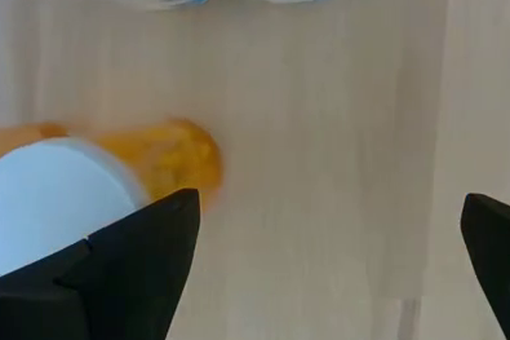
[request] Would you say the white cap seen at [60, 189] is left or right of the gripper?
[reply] left
